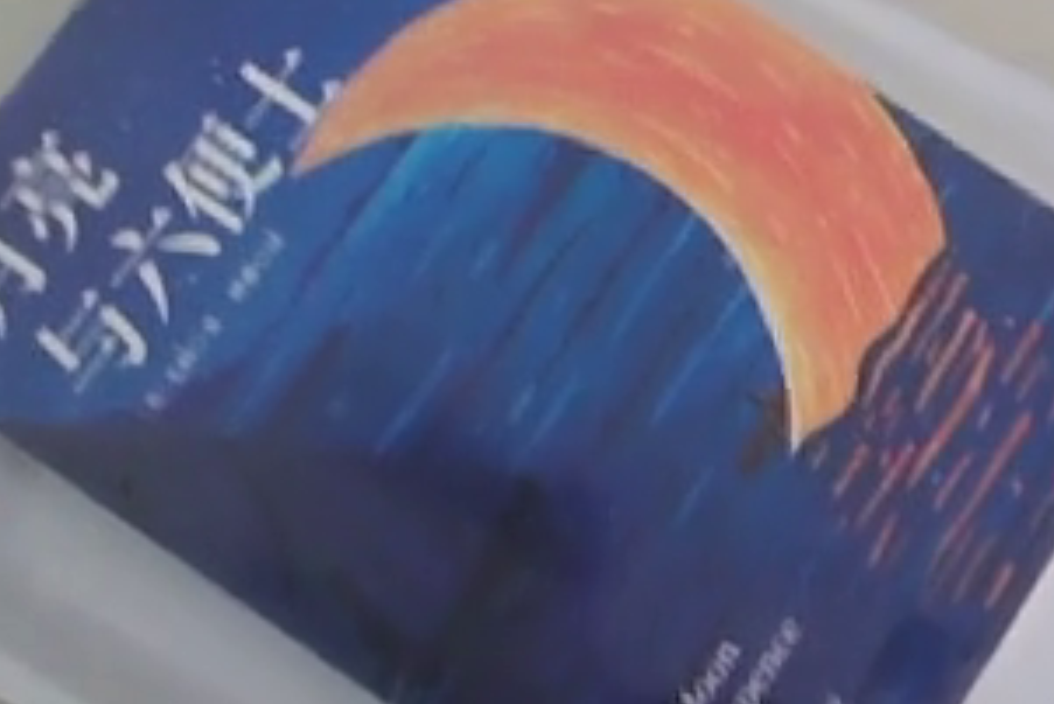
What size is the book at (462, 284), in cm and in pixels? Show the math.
Real size ≈ 20.4 cm
Endpoints: (69, 20), (996, 643)
Apparent size = √((996 - 69)² + (643 - 20)²) = 1117 px
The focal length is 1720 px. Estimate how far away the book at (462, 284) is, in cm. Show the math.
Depth = focal length × real size / apparent size = 1720 × 20.4 / 1117 = 31.4 cm
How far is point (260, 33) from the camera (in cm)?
32.1
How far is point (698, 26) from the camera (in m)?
0.326
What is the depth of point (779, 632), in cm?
30.3
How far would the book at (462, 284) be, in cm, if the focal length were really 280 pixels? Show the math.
Depth = focal length × real size / apparent size = 280 × 20.4 / 1117 = 5.1 cm
